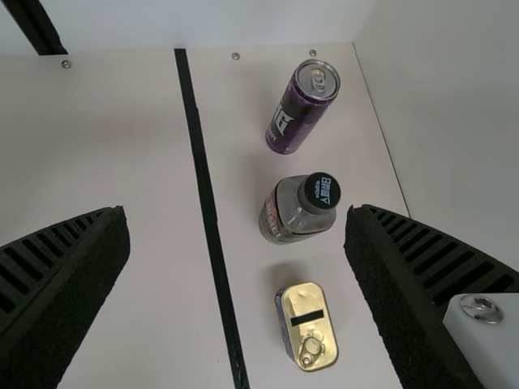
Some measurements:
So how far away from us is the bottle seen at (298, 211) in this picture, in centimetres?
32.7 centimetres
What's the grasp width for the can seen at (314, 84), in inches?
2.1 inches
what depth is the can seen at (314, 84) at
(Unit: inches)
14.1 inches
